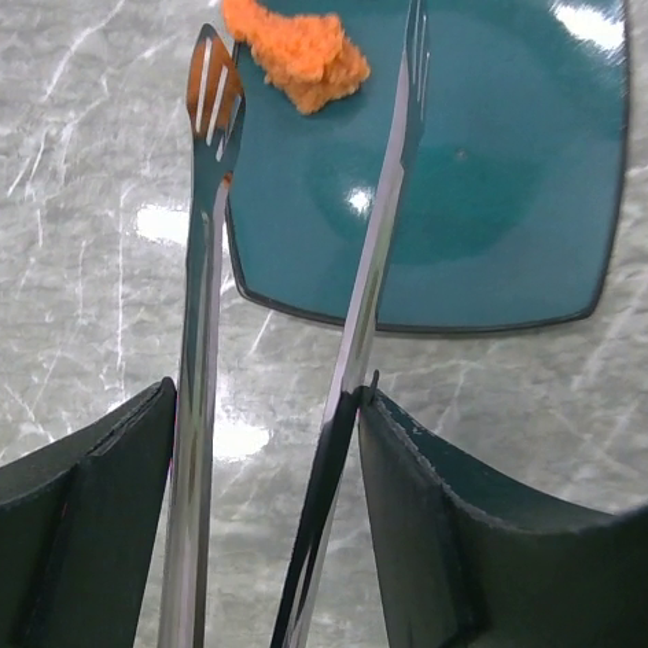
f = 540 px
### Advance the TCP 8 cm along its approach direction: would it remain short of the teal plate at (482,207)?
Yes

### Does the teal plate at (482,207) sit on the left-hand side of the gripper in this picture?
No

